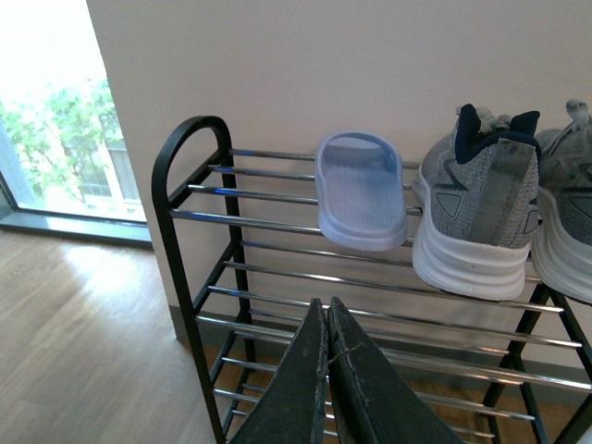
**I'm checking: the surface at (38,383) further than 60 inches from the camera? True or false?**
false

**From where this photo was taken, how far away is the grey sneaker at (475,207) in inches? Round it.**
9 inches

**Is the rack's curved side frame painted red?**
No, the curved side frame is black.

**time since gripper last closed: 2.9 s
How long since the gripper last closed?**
2.9 s

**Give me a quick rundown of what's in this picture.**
A dark gripper points toward a black-framed rack with metal bars holding footwear against a pale wall, with a wood-look floor and a bright window to the left.

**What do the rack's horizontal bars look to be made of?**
They look like shiny metal.

